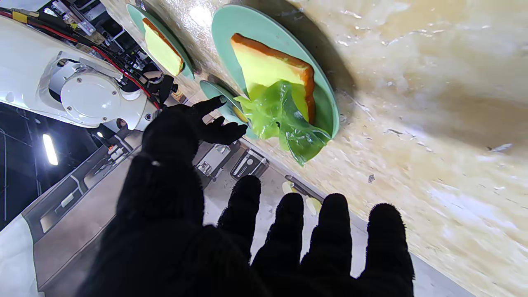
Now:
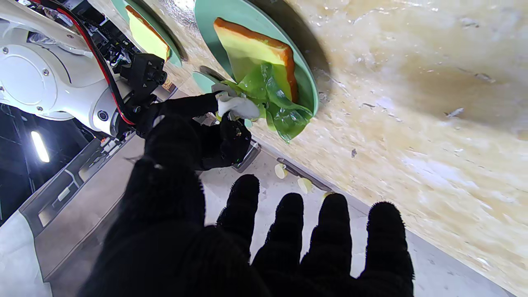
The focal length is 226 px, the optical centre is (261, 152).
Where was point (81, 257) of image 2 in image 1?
[79, 267]
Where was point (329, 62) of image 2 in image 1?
[353, 84]
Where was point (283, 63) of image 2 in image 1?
[302, 83]
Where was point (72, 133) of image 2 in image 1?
[82, 137]
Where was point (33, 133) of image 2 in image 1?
[44, 136]
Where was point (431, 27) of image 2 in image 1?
[483, 54]
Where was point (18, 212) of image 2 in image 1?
[21, 215]
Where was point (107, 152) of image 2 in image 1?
[114, 159]
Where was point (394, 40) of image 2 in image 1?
[435, 65]
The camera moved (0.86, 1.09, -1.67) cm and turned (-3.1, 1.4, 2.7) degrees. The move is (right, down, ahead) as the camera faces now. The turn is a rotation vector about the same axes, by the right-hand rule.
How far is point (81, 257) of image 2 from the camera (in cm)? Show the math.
In image 1: (79, 267)
Lens distortion: small
Without the rotation = (79, 267) rotated by (3.1, -1.4, -2.7) degrees = (80, 262)
Shift in y = 262 - 257 = 5 px, too small to triangulate
Estimated depth: about 71.3 cm
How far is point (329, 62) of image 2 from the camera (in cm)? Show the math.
In image 1: (353, 84)
Lens distortion: small
Without the rotation = (353, 84) rotated by (3.1, -1.4, -2.7) degrees = (345, 67)
Shift in x = 345 - 329 = 16 px
Pixels from centre = 345 - 261 = 84 px
Depth = (focal length * move right - pixels from centre * move ahead) / shift = (226 * 0.86 - 84 * (-1.67)) / 16 = (194.36 - (-140.28)) / 16 = 334.64 / 16 = 20.9 cm
